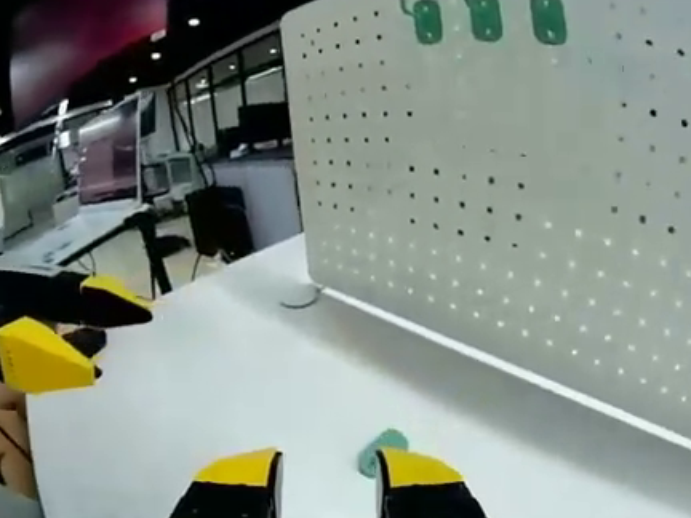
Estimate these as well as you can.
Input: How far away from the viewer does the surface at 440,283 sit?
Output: 32.5 cm
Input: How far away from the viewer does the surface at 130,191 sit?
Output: 58.4 cm
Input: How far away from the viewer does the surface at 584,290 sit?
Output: 22.2 cm
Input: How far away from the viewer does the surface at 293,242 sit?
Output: 64.6 cm
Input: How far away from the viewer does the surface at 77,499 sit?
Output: 16.1 cm
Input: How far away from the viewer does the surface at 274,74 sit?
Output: 411.6 cm
